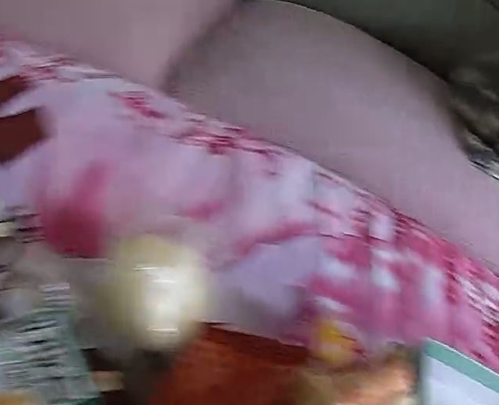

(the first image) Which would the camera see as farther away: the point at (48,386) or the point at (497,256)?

The point at (497,256).

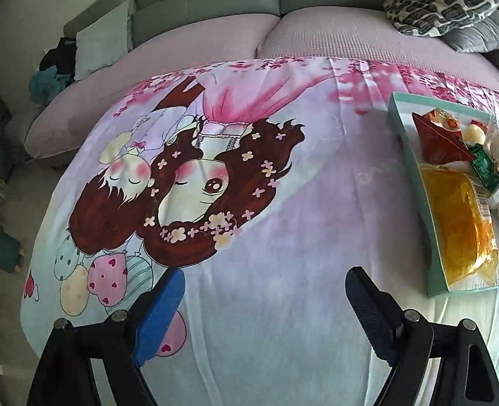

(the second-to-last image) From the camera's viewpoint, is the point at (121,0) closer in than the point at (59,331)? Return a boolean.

False

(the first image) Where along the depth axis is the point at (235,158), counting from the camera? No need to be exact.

Around 37 cm.

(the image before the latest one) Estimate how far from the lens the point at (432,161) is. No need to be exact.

Around 53 cm.

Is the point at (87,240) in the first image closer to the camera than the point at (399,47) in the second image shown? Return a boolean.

True

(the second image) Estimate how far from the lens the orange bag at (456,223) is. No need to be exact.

Around 12 cm.

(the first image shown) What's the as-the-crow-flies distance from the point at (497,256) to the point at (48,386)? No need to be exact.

Around 47 cm.

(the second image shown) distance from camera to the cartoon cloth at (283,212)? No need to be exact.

Around 20 cm.

